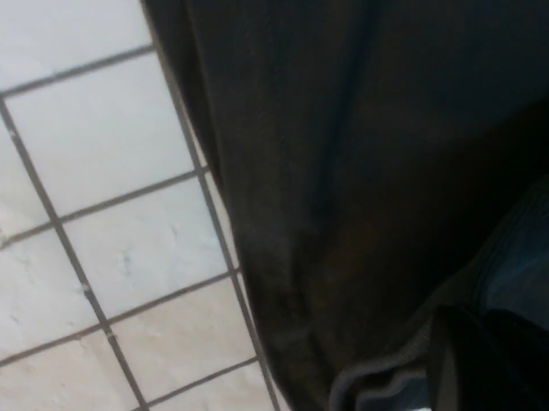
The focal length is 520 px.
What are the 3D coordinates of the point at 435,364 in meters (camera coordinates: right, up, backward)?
(0.037, -0.036, -0.117)

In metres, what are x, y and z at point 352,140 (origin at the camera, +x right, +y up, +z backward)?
(0.027, 0.023, -0.181)

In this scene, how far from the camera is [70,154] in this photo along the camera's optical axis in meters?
0.16

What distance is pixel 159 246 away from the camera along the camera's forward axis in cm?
18.0

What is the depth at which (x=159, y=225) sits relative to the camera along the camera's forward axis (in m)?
0.18

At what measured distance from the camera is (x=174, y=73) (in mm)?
160

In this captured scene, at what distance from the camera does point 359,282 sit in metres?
0.20

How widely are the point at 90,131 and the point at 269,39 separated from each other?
6.2cm

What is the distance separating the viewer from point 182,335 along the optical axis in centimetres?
19.4

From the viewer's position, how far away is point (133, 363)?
0.19 metres

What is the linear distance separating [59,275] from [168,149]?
56 mm

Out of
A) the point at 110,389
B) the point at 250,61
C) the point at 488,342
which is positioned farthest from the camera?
the point at 110,389

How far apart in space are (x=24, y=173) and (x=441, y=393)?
0.435 feet

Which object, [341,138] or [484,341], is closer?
[484,341]

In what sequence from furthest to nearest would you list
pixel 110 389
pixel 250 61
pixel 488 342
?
pixel 110 389
pixel 250 61
pixel 488 342

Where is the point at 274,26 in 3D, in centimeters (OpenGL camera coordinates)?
(0.0, 5.4, -15.8)

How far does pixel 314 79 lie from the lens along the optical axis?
0.546ft

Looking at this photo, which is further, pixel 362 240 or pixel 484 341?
pixel 362 240

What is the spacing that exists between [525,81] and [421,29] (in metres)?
0.05

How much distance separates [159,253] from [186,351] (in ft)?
0.14

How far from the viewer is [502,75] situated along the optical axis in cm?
18.6

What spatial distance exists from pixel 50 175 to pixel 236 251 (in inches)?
2.60
